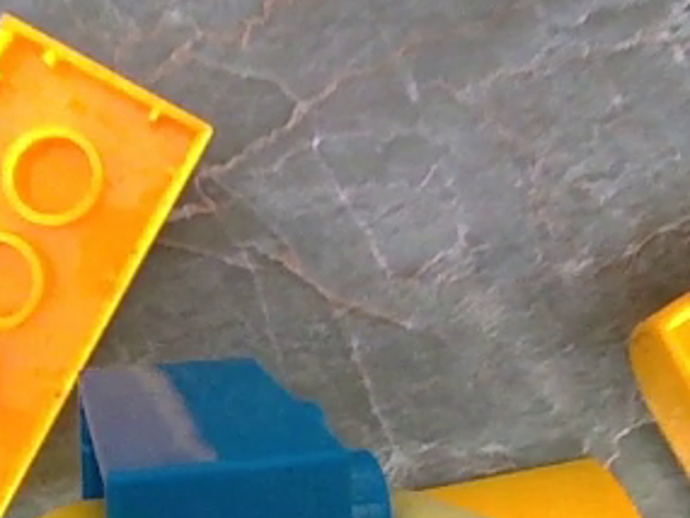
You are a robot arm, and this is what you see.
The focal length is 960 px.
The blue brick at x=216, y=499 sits 0.072 m from the camera.
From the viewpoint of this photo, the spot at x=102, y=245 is 0.124 m away.
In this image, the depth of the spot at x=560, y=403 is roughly 0.148 m.
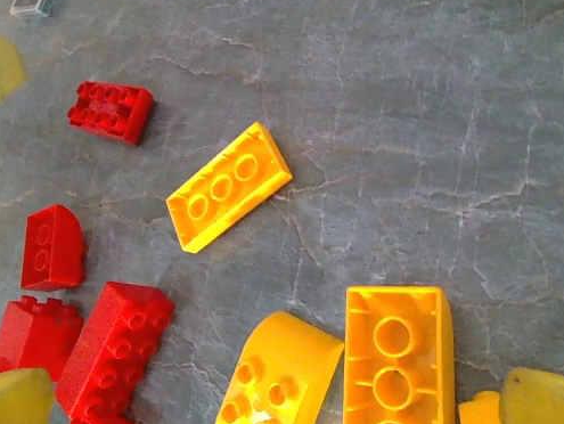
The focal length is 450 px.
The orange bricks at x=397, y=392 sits 0.141 m from the camera.
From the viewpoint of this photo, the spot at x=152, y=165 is 0.263 m away.
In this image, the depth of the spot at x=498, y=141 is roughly 0.162 m.
